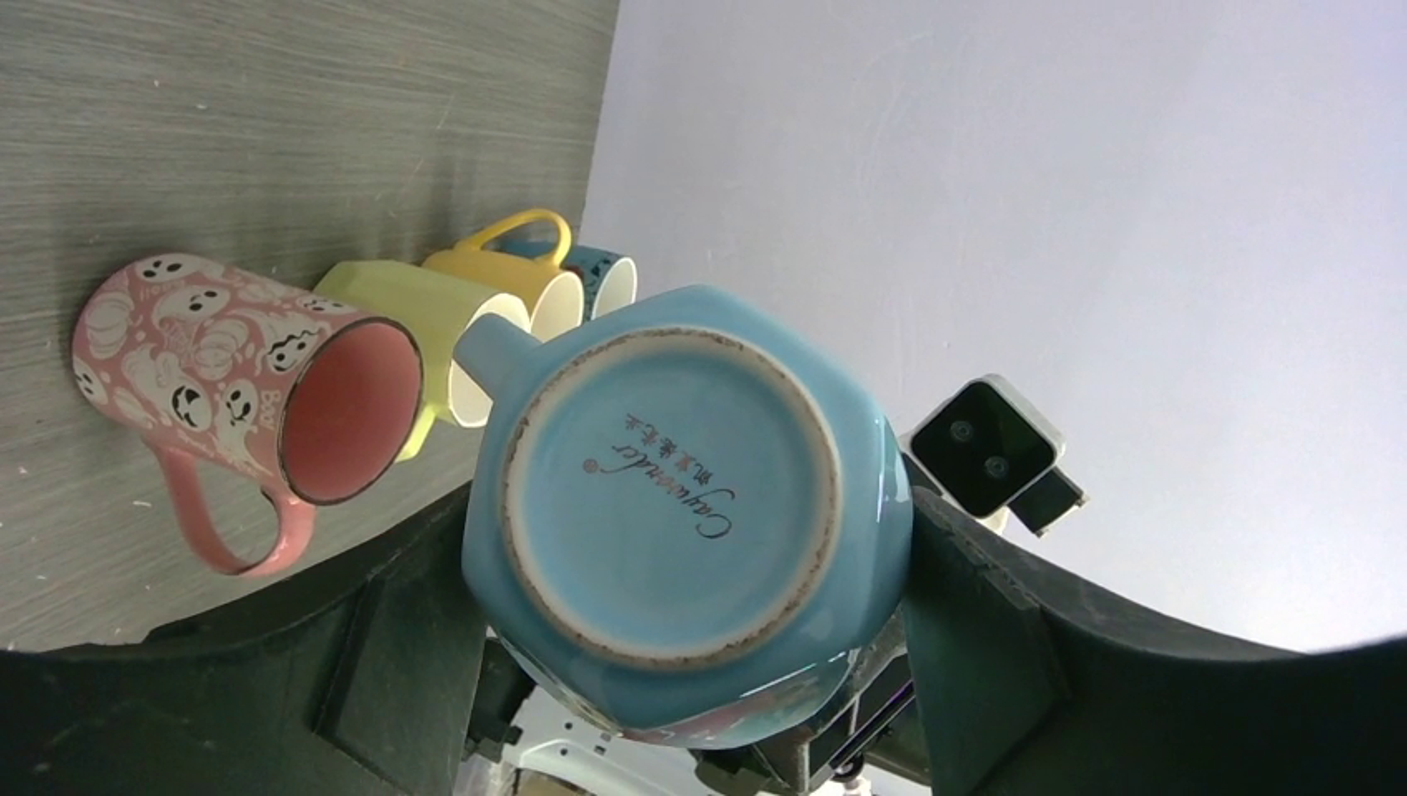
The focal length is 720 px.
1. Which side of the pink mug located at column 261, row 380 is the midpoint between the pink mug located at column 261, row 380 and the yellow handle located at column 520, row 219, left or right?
Right.
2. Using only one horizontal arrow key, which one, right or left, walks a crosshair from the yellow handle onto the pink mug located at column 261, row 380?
Left.
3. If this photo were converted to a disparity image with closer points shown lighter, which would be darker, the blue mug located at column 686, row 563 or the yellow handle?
The yellow handle.
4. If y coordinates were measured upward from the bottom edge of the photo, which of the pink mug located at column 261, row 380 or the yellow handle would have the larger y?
The yellow handle.
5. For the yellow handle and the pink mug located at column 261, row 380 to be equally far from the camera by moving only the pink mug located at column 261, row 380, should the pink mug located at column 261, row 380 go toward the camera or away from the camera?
Away from the camera.
